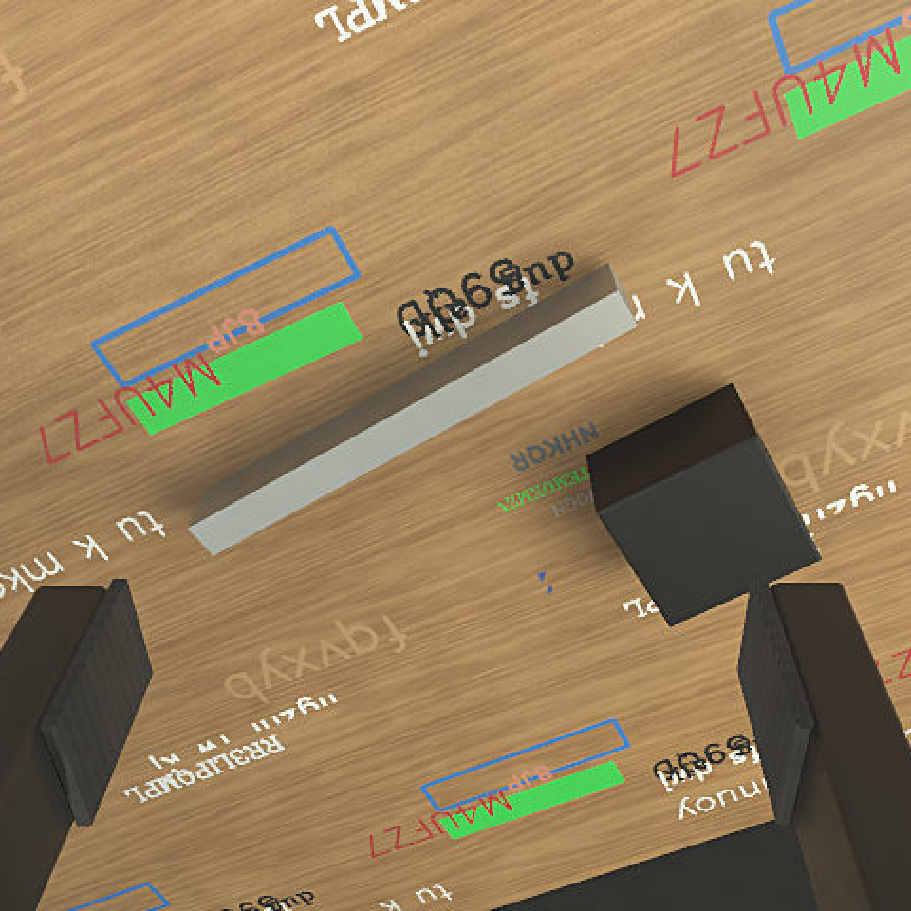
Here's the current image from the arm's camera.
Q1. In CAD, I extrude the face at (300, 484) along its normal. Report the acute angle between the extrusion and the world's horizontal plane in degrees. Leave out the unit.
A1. 90

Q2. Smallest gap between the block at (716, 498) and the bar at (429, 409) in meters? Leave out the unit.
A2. 0.037

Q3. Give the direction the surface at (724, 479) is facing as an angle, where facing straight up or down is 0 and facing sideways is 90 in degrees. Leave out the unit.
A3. 0

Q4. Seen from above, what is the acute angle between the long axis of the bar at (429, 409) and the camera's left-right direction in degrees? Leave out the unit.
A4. 32

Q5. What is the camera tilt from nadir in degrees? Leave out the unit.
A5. 30

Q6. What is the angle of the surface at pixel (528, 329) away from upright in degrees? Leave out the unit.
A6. 1

